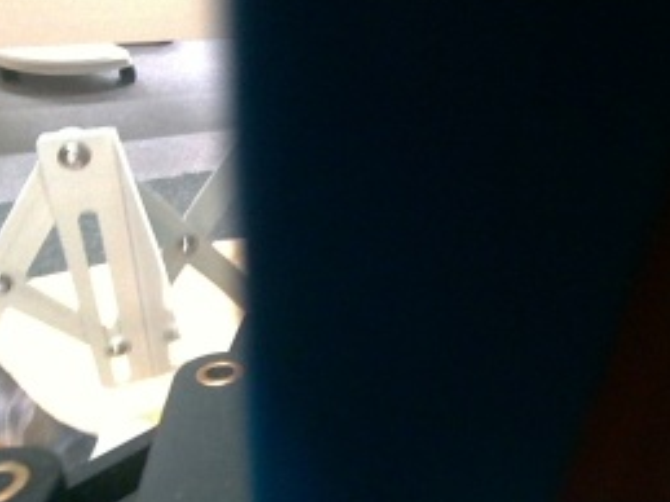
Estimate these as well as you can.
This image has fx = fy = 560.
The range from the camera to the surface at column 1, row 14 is forty-six inches.
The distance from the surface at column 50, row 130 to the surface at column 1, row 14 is eighteen inches.
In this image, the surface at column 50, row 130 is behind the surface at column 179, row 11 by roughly twelve inches.
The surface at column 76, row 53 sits sixty-six inches from the camera.
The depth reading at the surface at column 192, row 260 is nine inches.
